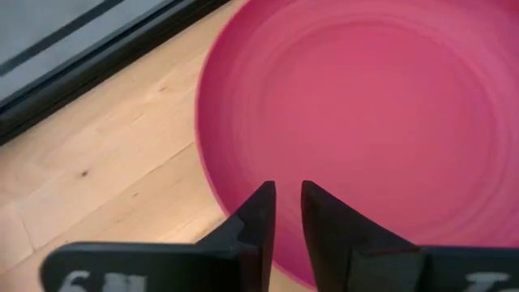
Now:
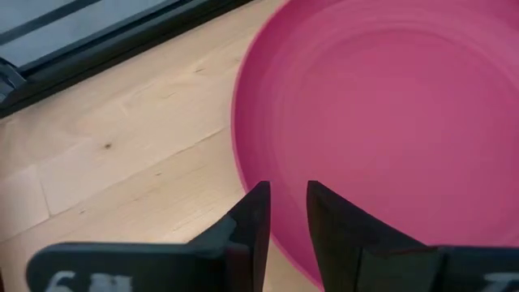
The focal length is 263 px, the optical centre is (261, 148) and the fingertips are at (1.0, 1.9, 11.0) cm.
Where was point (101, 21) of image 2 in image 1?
[76, 47]
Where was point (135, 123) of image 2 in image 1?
[109, 148]
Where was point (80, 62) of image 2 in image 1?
[54, 92]
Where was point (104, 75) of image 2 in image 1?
[74, 104]
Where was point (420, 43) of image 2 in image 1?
[375, 33]
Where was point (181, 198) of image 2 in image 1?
[160, 215]
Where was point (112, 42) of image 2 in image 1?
[84, 67]
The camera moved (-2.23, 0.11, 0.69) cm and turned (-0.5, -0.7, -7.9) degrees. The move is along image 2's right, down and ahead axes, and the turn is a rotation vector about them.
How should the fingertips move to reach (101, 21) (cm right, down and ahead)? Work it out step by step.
Match in image 1: (76, 47)
Lens distortion: small
With the camera's turn undone = (76, 47) rotated by (0.5, 0.7, 7.9) degrees = (96, 21)
Shift in x = 96 − 101 = -5 px, too small to triangulate
Depth by eye ≈ 23.2 cm
Right of the camera ≈ -14.3 cm
Down from the camera ≈ -11.3 cm
From the fingertips = (right, down, depth) − fingertips = (-14.3, -11.3, 23.2) − (1.0, 1.9, 11.0) = (-15.3, -13.2, 12.2) cm
Would closing now pinch that exact spot? no
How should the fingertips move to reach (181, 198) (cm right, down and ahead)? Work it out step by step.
Match in image 1: (160, 215)
Lens distortion: small
With the camera's turn undone = (160, 215) rotated by (0.5, 0.7, 7.9) degrees = (156, 198)
Shift in x = 156 − 181 = -25 px
Pixels from centre = 156 − 261 = -105 px
Depth = (focal length × move right − pixels from centre × move ahead) ÷ shift = (263 × (-2.23) − (-105) × 0.69) ÷ (-25) = (-586.49 − (-72.45)) ÷ (-25) = -514.04 ÷ (-25) = 20.6 cm
Right of the camera = (x − centre x) × depth ÷ focal length = (181 − 261) × 20.6 ÷ 263 = -6.3 cm
Down from the camera = (y − centre y) × depth ÷ focal length = (198 − 148) × 20.6 ÷ 263 = 3.9 cm
From the fingertips = (right, down, depth) − fingertips = (-6.3, 3.9, 20.6) − (1.0, 1.9, 11.0) = (-7.3, 2.0, 9.6) cm
Would closing now pinch that exact spot? no
